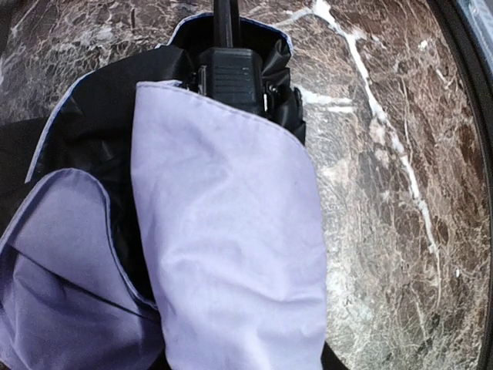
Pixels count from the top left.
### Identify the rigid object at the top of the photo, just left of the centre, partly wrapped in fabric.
It is a black plastic piece with a narrow dark shaft rising from it.

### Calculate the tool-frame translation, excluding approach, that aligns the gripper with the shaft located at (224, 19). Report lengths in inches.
left 0.3 inches, then up 4.2 inches

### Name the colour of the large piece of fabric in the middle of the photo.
Light purple

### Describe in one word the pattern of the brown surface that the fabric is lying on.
Marbled

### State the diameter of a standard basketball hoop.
18 inches (about 46 cm)

